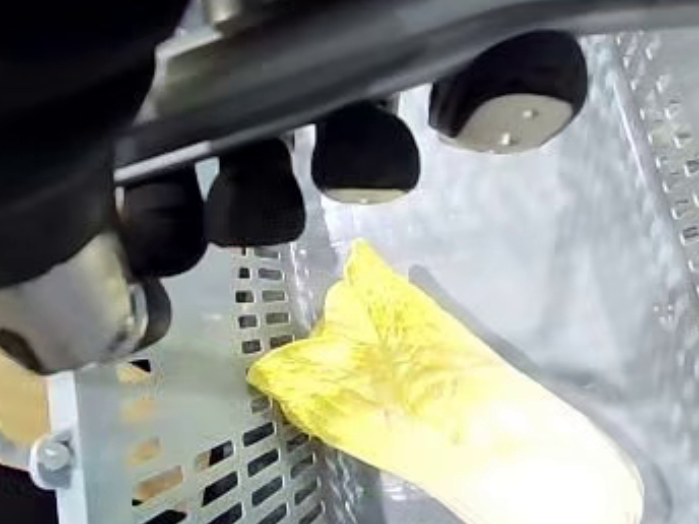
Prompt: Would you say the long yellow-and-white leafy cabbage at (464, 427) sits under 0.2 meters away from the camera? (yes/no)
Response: no

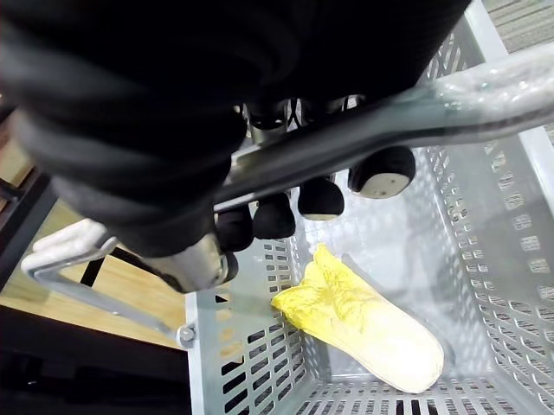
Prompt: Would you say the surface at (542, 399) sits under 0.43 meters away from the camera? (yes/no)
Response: yes

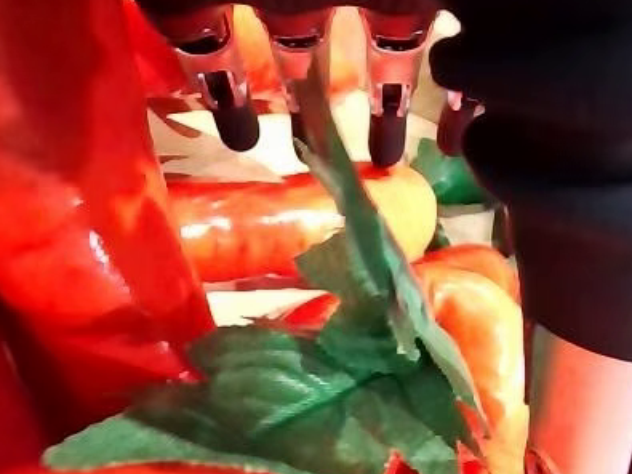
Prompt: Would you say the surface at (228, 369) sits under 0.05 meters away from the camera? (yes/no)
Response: no

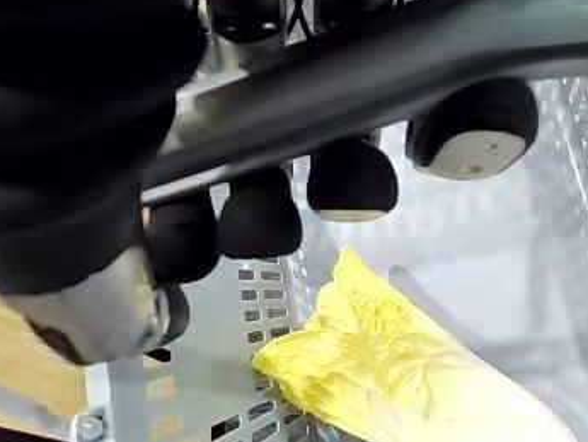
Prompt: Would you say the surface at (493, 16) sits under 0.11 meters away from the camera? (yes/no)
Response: yes

